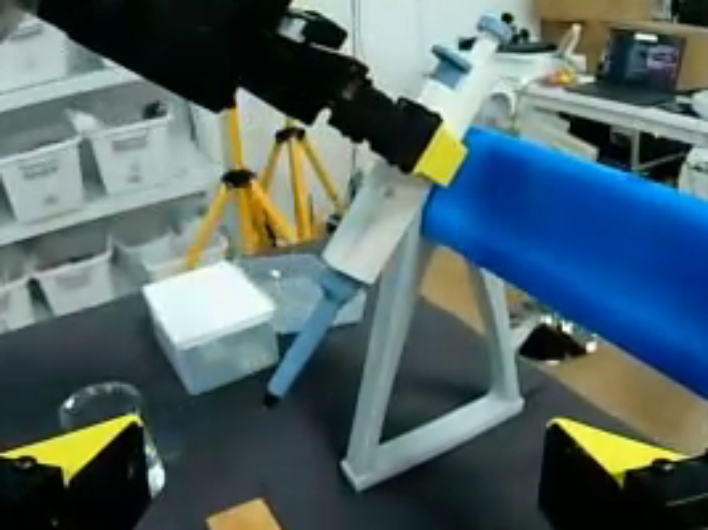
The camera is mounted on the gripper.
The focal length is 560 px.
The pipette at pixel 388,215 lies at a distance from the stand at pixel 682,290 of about 13.9cm.
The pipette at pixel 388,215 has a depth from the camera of 26.7cm.
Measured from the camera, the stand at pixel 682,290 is 18.8cm away.
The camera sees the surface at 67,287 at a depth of 178.3cm.
